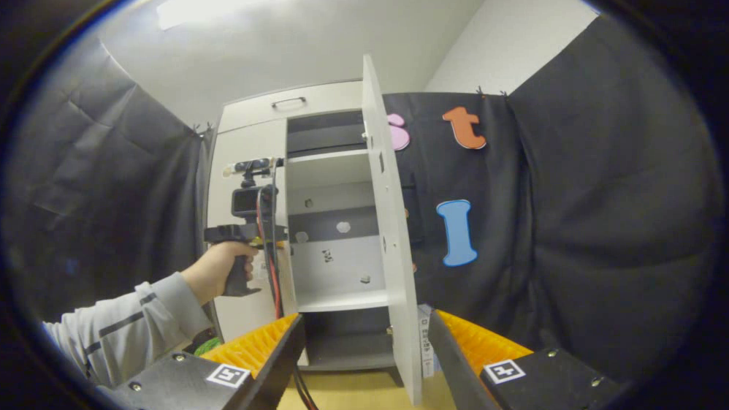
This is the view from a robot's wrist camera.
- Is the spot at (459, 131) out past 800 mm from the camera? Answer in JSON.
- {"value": true}
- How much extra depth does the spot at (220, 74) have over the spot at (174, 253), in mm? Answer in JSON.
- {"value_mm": 642}
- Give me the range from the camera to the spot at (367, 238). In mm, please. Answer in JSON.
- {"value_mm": 832}
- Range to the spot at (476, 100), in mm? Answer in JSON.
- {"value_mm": 1007}
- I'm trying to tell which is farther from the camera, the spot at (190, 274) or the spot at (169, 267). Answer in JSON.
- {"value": "spot at (169, 267)"}
